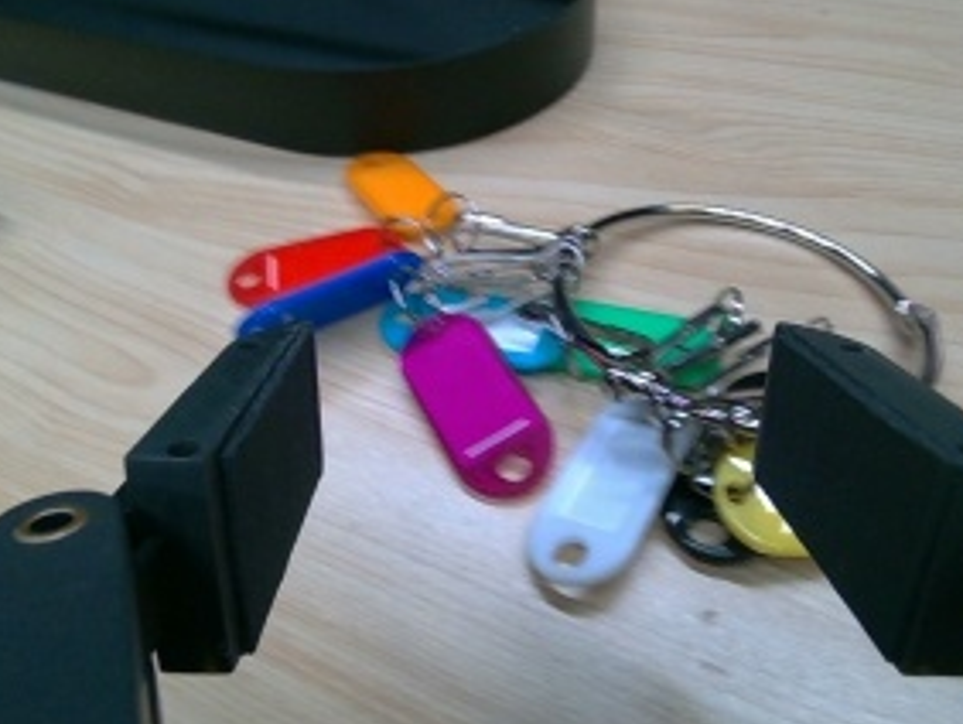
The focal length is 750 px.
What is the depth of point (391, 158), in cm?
22.7
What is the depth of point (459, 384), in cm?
16.0
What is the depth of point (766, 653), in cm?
12.6
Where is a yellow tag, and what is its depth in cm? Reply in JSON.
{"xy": [749, 517], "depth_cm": 13.2}
